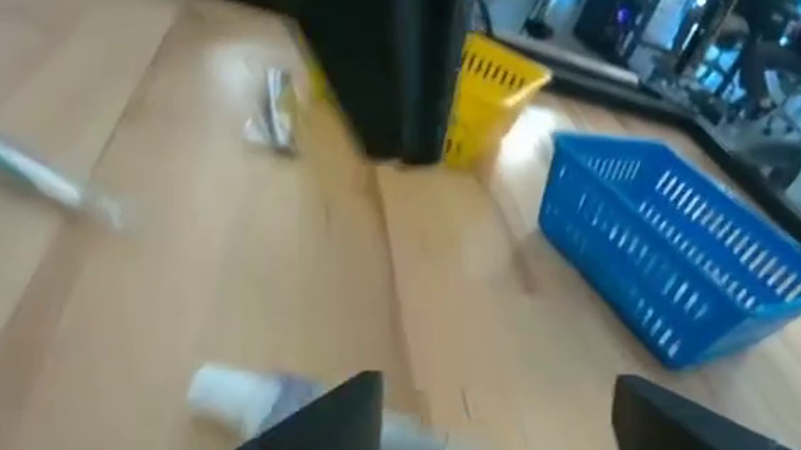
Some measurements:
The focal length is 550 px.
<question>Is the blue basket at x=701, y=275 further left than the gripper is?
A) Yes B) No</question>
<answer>B) No</answer>
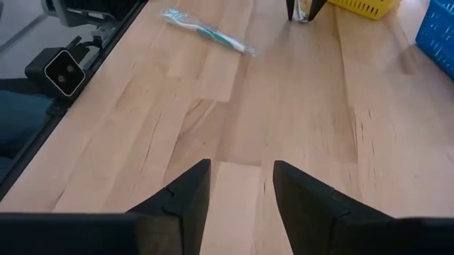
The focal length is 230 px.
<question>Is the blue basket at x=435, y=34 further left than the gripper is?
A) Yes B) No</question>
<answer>B) No</answer>
